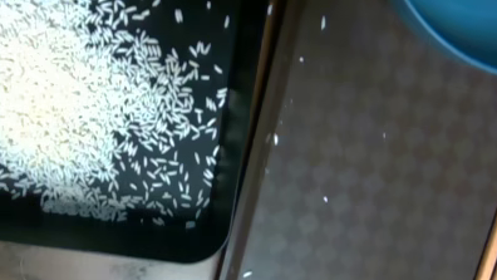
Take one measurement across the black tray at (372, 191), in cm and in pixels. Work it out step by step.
True size ≈ 17.3 cm
Edge pixels: (251, 152), (493, 213)
Apparent size = sqrt((493 - 251)^2 + (213 - 152)^2) = 250 px
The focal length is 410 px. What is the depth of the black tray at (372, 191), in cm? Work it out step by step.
Distance from the camera = focal length * true size / apparent size = 410 * 17.3 / 250 = 28.4 cm
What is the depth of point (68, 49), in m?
0.244
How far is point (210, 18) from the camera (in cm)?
24.4
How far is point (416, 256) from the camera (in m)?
0.280
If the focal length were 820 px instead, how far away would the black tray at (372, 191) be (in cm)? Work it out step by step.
Distance from the camera = focal length * true size / apparent size = 820 * 17.3 / 250 = 56.7 cm
